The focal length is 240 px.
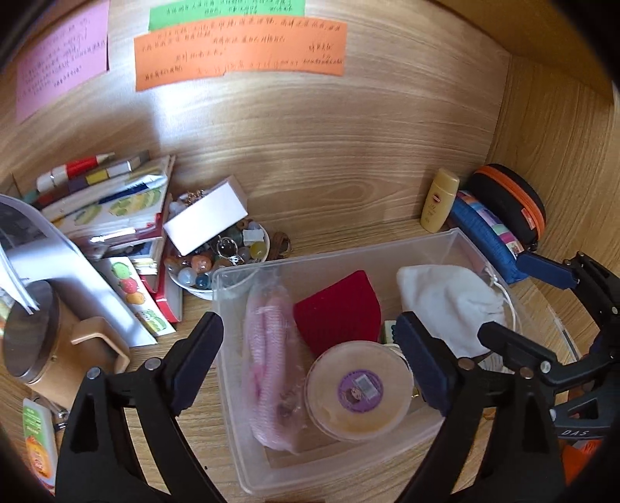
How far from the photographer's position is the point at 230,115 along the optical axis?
197mm

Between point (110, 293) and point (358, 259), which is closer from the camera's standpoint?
point (110, 293)

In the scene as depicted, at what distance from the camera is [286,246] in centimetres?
29.8

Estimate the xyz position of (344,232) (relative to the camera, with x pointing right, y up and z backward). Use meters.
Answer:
(0.050, 0.025, -0.340)

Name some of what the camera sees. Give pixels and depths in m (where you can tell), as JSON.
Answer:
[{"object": "bagged pink rope", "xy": [271, 360]}, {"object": "red velvet pouch", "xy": [341, 310], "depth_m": 0.205}, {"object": "round cream tub", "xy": [358, 391], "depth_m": 0.122}, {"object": "wooden desk", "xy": [348, 186], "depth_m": 0.299}, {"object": "white cardboard box", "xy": [205, 219], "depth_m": 0.184}, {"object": "yellow lotion bottle", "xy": [440, 199], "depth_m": 0.311}]

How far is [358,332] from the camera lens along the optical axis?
0.632 feet

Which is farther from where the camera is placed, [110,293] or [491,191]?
[491,191]

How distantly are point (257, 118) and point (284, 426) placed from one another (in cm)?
25.7

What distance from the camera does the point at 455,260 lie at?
24.1 cm

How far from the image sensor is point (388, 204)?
0.343 m

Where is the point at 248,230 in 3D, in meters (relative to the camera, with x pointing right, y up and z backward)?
(-0.062, 0.020, -0.233)

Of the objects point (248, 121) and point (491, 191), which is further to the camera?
point (491, 191)

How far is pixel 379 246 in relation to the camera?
0.683ft

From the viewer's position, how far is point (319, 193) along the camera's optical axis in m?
0.292

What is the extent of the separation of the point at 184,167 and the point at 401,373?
0.870 feet

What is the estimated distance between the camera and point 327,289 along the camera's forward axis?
214 millimetres

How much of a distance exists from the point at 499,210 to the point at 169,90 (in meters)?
0.450

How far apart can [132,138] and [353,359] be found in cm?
27.4
